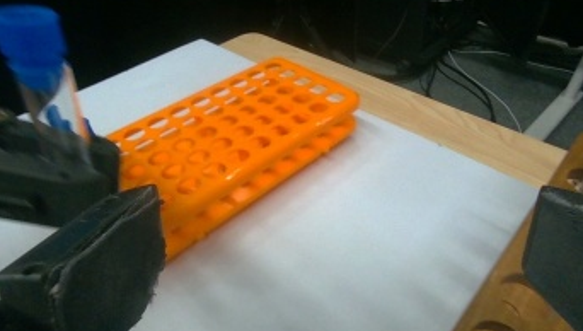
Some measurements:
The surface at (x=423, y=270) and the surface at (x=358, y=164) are 119 mm apart.
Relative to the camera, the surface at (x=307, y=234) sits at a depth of 289 mm.
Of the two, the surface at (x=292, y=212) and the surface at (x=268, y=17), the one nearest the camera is the surface at (x=292, y=212).
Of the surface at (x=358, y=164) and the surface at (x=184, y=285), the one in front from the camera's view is the surface at (x=184, y=285).
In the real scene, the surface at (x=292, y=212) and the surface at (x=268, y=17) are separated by 1428 mm, point to point.
